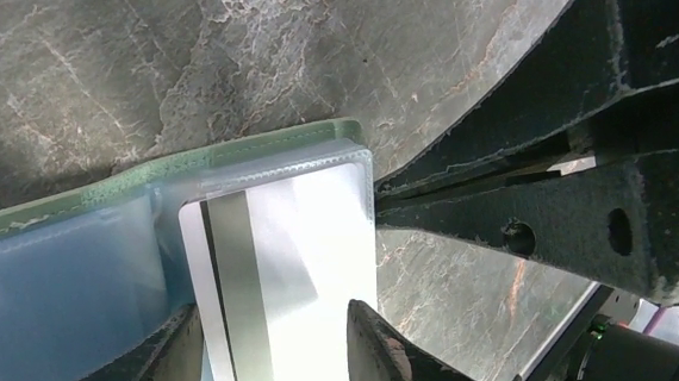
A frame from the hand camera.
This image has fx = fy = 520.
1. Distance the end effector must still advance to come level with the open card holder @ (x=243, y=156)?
4.0 cm
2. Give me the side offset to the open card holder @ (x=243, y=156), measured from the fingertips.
left 0.9 cm
